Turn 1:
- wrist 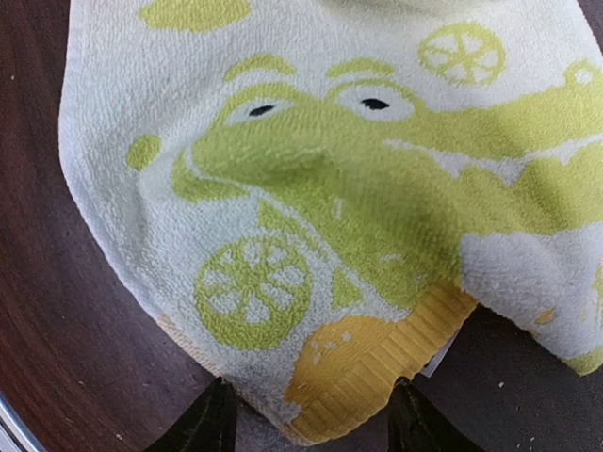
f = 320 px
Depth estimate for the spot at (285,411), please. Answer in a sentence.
It's about 3.7 inches away.
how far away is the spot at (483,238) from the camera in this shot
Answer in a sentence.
The spot at (483,238) sits about 2.7 inches away.
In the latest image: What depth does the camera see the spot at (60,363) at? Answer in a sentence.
Its depth is about 3.8 inches.
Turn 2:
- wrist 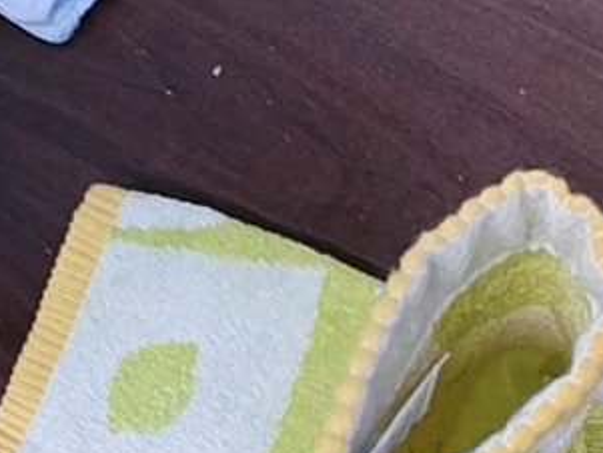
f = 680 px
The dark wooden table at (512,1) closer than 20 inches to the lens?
yes
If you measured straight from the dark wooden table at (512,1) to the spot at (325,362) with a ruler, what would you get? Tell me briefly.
Looks like 6.4 inches.
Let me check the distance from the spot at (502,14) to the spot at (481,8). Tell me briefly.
0.3 inches or so.
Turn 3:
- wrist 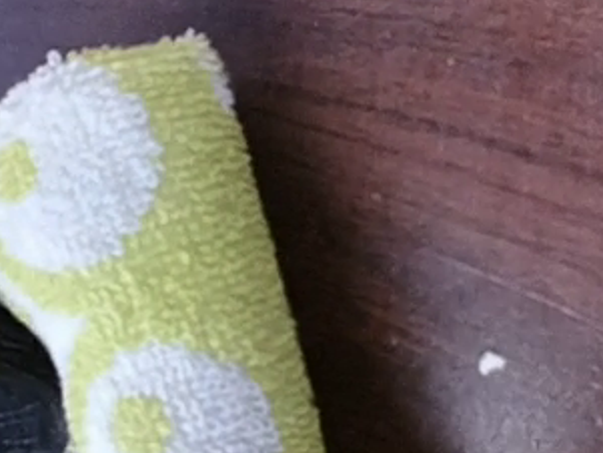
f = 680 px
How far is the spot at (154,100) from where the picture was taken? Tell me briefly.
Estimated at 3.0 inches.
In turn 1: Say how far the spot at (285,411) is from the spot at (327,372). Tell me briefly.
Straight line: 0.8 inches.
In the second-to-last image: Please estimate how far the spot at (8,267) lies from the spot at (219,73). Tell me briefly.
approx 4.6 inches
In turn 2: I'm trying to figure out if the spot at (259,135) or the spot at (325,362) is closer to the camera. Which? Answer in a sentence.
That's the spot at (325,362).
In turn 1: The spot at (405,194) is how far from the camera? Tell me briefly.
Depth: 2.9 inches.
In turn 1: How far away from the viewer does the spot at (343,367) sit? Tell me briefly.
Approximately 3.7 inches.
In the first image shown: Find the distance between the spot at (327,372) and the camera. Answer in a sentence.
That's 3.7 inches.
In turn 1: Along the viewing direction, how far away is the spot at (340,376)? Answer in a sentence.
I'd say 3.7 inches.
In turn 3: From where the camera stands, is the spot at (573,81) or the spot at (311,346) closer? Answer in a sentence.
The spot at (573,81) is closer to the camera.
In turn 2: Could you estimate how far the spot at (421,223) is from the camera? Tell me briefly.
Looks like 9.1 inches.
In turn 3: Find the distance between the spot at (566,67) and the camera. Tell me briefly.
Roughly 2.7 inches from the viewpoint.
